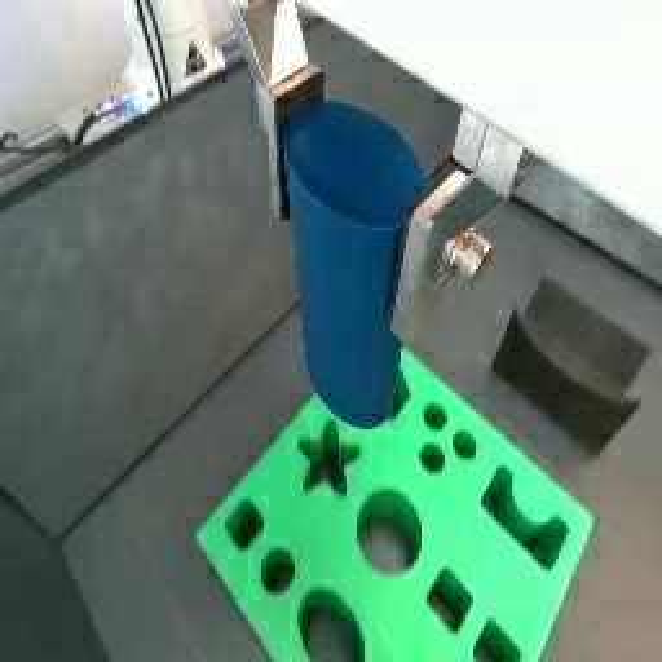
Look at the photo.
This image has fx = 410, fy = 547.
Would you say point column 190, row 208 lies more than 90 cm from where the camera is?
no
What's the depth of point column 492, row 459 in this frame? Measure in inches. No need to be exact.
14 in
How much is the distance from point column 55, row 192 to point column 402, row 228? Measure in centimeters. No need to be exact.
38 cm
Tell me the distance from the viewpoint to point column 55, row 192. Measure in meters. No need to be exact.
0.37 m
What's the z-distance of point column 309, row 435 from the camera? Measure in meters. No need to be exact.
0.37 m
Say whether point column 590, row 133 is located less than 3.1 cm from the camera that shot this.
no
